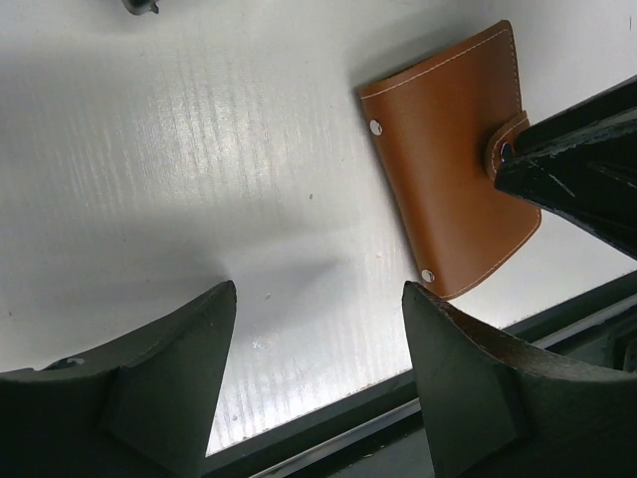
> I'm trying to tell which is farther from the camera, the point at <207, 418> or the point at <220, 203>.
The point at <220, 203>
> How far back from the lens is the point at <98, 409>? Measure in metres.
0.062 meters
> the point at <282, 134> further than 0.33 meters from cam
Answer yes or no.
No
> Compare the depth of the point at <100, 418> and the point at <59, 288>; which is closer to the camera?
The point at <100, 418>
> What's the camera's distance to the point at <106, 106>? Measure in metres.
0.126 meters
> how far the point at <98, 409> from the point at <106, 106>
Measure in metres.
0.100 meters
